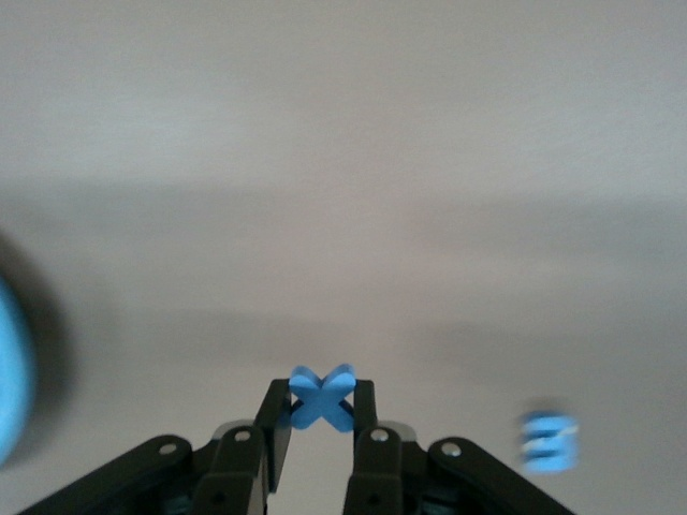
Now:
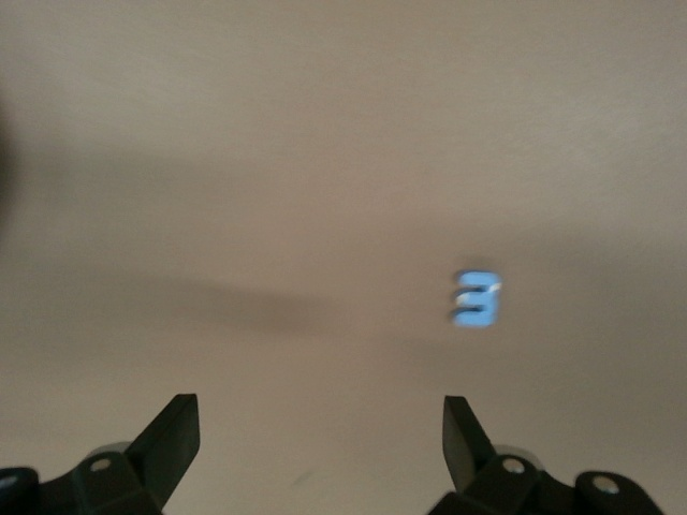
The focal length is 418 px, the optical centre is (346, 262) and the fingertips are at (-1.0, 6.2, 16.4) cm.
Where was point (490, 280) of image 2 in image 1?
[563, 423]
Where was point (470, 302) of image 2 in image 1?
[542, 447]
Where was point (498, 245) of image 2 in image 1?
[568, 385]
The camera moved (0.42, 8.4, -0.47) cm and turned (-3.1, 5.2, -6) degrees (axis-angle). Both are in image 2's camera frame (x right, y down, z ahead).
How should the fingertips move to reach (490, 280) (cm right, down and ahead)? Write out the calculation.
In image 1: (563, 423)
Lens distortion: small
Without the rotation = (563, 423) rotated by (3.1, -5.2, 6) degrees = (498, 410)
Disparity in y = 410 - 280 = 130 px
Pixels from centre = 410 - 262 = 148 px
Depth = (focal length * move down - pixels from centre * move ahead) / disparity = (418 * 8.4 - 148 * (-0.47)) / 130 = (3511.2 - (-69.56)) / 130 = 3580.76 / 130 = 27.5 cm
Right of the camera = (x - centre x) * depth / focal length = (490 - 346) * 27.5 / 418 = 9.5 cm
Down from the camera = (y - centre y) * depth / focal length = (280 - 262) * 27.5 / 418 = 1.2 cm
From the fingertips = (right, down, depth) - fingertips = (9.5, 1.2, 27.5) - (-1.0, 6.2, 16.4) = (10.5, -5.0, 11.1) cm
Between the fingers? no
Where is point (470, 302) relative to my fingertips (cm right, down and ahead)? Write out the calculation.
In image 1: (542, 447)
Lens distortion: small
Without the rotation = (542, 447) rotated by (3.1, -5.2, 6) degrees = (476, 431)
Disparity in y = 431 - 302 = 129 px
Pixels from centre = 431 - 262 = 169 px
Depth = (focal length * move down - pixels from centre * move ahead) / disparity = (418 * 8.4 - 169 * (-0.47)) / 129 = (3511.2 - (-79.43)) / 129 = 3590.63 / 129 = 27.8 cm
Right of the camera = (x - centre x) * depth / focal length = (470 - 346) * 27.8 / 418 = 8.2 cm
Down from the camera = (y - centre y) * depth / focal length = (302 - 262) * 27.8 / 418 = 2.7 cm
From the fingertips = (right, down, depth) - fingertips = (8.2, 2.7, 27.8) - (-1.0, 6.2, 16.4) = (9.2, -3.5, 11.4) cm
Between the fingers? no
